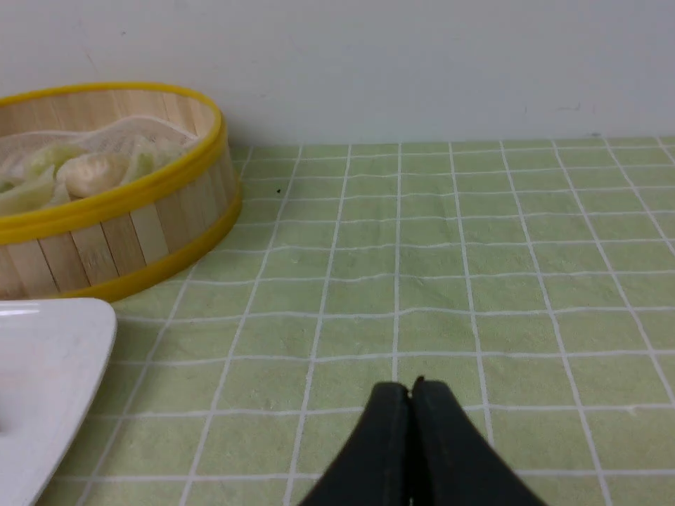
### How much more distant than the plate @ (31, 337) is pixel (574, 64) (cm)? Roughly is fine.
16 centimetres

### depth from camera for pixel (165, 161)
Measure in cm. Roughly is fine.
50 centimetres

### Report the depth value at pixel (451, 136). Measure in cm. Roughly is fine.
61 centimetres

